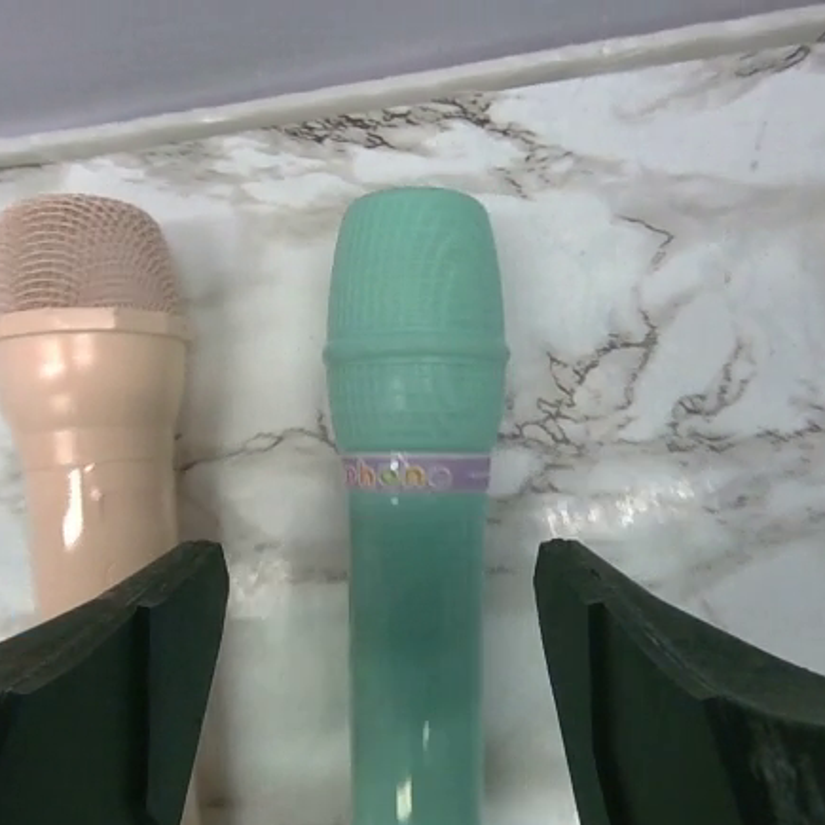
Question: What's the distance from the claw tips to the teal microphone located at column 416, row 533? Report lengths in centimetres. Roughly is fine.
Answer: 2 cm from the fingertips.

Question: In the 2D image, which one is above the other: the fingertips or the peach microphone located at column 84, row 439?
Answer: In the 2D image, the peach microphone located at column 84, row 439 is above the fingertips.

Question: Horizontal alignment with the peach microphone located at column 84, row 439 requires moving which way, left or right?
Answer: I'm going with left.

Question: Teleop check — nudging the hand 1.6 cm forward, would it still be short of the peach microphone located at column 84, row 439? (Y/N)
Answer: Y.

